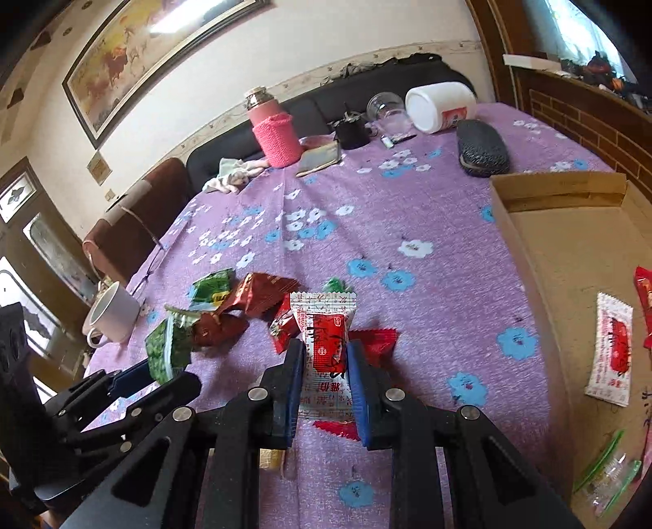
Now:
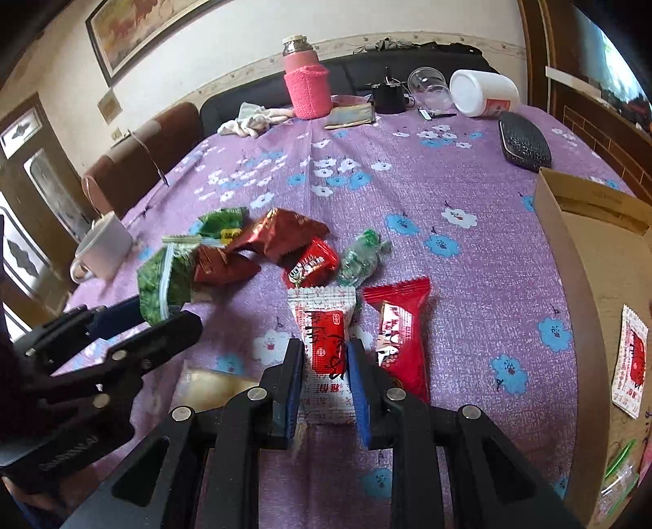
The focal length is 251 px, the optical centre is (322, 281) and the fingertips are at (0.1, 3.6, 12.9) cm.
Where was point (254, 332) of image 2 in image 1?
[248, 379]
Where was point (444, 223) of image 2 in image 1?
[401, 257]
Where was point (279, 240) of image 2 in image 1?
[257, 301]
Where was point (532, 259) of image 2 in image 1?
[491, 273]
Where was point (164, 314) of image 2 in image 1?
[169, 375]
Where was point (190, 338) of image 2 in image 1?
[192, 393]
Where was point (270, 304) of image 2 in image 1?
[258, 354]
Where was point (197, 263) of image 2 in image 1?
[194, 328]
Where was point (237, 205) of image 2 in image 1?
[225, 267]
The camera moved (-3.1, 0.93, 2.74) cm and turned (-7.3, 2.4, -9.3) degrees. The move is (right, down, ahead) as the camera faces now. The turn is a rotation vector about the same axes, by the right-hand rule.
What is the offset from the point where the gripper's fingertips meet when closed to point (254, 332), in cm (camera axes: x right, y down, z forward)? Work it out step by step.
Match in image 1: (248, 379)
Lens distortion: too large to triangulate
Depth by eye ≈ 15.6 cm
Right of the camera ≈ -4.4 cm
Down from the camera ≈ 3.3 cm
Offset = (right, down, depth) - fingertips = (-4.4, 3.3, 15.6) - (0.1, 3.6, 12.9) = (-4.5, -0.3, 2.7) cm
Between the fingers? no
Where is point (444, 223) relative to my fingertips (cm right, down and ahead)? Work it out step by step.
Match in image 1: (401, 257)
Lens distortion: too large to triangulate
Depth by eye ≈ 16.7 cm
Right of the camera ≈ 9.1 cm
Down from the camera ≈ -4.3 cm
Offset = (right, down, depth) - fingertips = (9.1, -4.3, 16.7) - (0.1, 3.6, 12.9) = (9.0, -7.9, 3.8) cm
Between the fingers? no
